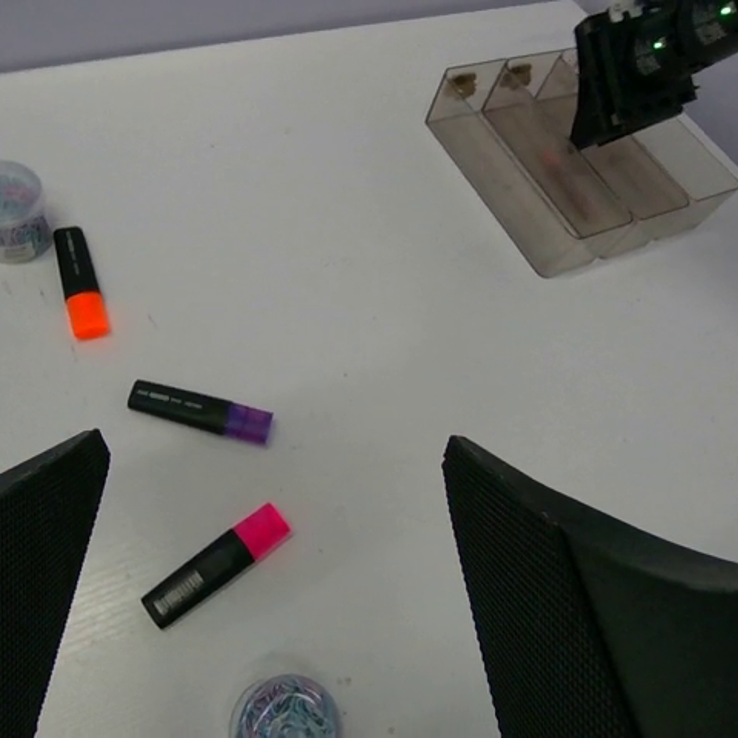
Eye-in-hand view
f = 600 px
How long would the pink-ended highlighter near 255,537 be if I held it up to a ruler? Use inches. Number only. 4.1
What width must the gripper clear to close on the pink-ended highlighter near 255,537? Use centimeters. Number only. 2.7
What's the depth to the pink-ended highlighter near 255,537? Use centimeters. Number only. 40.3
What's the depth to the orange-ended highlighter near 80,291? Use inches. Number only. 18.3
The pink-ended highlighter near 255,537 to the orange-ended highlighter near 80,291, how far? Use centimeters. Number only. 23.1
